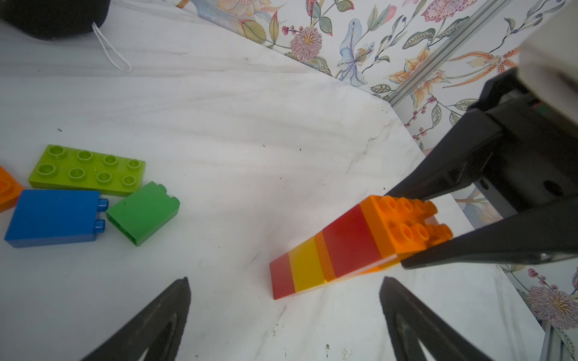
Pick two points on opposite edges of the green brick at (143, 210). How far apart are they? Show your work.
Real size ≈ 3.4 cm
Opposite edges: (130, 194), (159, 228)
Size in the image = √((159 − 130)² + (228 − 194)²) = 45 px
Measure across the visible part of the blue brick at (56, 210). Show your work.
Real size ≈ 3.4 cm
Opposite edges: (56, 190), (56, 244)
Size in the image = 244 − 190 = 54 px
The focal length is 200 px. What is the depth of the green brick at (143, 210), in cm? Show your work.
Depth = focal length × real size / size in the image = 200 × 3.4 / 45 = 15.1 cm
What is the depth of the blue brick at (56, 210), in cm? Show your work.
Depth = focal length × real size / size in the image = 200 × 3.4 / 54 = 12.6 cm
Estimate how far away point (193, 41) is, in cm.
33.2
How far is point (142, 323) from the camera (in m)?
0.07
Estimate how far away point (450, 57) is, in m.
0.68
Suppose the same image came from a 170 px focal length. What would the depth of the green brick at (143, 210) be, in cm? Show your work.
Depth = focal length × real size / size in the image = 170 × 3.4 / 45 = 12.8 cm
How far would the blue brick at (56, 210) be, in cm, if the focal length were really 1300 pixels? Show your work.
Depth = focal length × real size / size in the image = 1300 × 3.4 / 54 = 81.9 cm
